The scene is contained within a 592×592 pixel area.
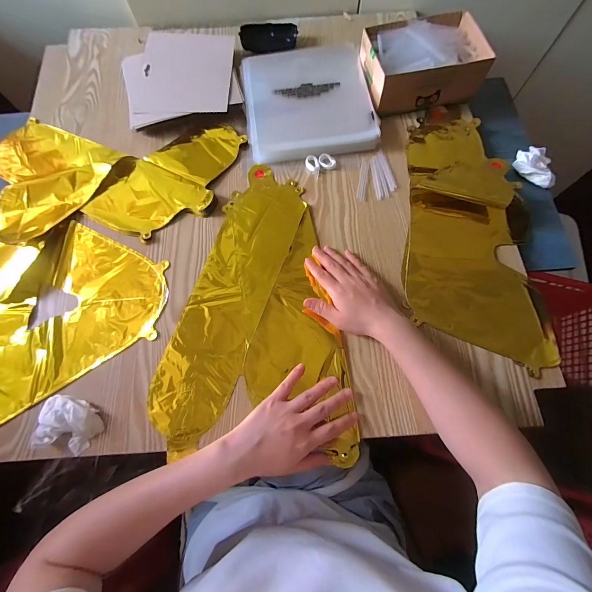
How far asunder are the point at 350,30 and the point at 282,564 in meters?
0.878

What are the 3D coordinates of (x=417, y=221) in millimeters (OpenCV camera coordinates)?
(190, -116, 461)

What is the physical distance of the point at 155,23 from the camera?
25.27 inches

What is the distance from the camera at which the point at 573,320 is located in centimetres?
76.6

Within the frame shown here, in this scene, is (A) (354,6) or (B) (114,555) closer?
(B) (114,555)

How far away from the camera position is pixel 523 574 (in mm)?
226

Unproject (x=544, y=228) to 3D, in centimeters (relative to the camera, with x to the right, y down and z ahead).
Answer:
(39.5, -10.6, 46.9)

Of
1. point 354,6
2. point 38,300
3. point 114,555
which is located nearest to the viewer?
point 114,555

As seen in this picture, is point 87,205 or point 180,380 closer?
point 180,380

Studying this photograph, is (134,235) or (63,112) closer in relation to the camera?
(134,235)

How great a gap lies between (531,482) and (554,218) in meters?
0.397

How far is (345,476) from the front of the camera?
1.453 ft

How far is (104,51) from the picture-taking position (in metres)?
0.607

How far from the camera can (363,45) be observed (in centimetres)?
50.7

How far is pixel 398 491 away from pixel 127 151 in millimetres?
830

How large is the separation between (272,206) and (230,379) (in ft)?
0.900

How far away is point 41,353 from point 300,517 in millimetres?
424

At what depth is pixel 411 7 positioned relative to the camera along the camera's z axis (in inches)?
24.88

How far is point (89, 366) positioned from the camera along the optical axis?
408mm

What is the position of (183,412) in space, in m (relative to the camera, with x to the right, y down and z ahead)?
(-0.146, 0.151, 0.385)

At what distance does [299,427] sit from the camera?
0.340 metres

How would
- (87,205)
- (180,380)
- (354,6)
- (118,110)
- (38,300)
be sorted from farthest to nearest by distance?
1. (354,6)
2. (118,110)
3. (87,205)
4. (38,300)
5. (180,380)

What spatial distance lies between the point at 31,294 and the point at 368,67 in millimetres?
651
